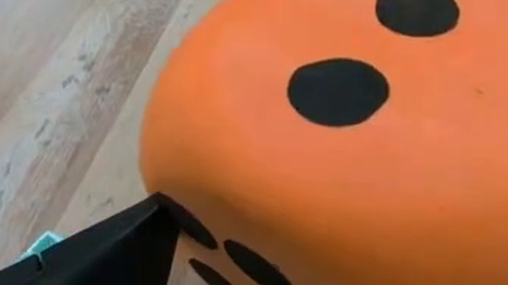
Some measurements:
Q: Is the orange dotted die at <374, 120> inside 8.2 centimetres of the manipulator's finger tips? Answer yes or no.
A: yes
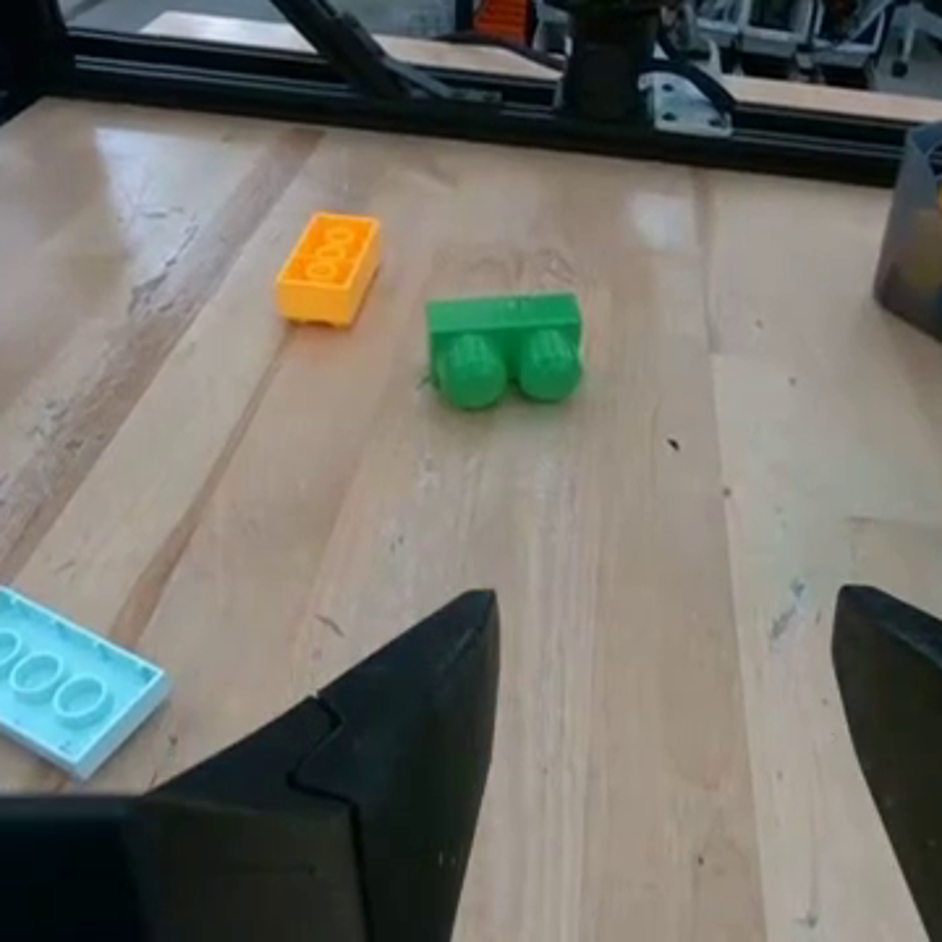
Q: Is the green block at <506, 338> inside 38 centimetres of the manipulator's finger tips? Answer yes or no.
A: yes
